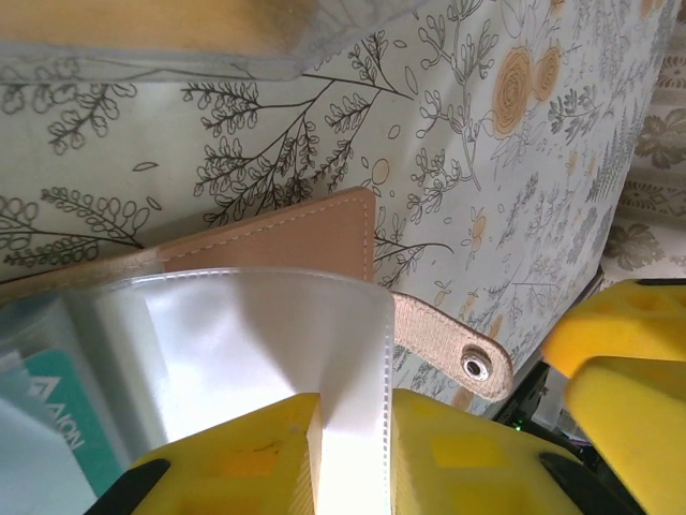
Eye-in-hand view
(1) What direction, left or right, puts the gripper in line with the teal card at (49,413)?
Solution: Left
